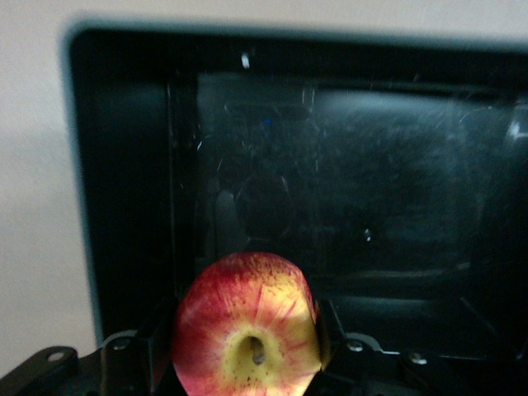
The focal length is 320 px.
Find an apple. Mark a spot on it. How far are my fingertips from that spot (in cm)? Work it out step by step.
Where the fingertips would meet: at (246, 322), depth ≈ 16.4 cm
Apple: at (244, 336), depth ≈ 12.9 cm
Ahead = object depth - fingertip depth = 12.9 - 16.4 = -3.5 cm
Right of the fingertips ≈ 0.1 cm
Down from the fingertips ≈ -0.8 cm
Total distance = √(ahead² + right² + down²) = √((-3.5)² + 0.1² + (-0.8)²) = 3.6 cm
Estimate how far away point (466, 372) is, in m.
0.268
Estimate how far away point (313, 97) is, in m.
0.216
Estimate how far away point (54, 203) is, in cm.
24.9
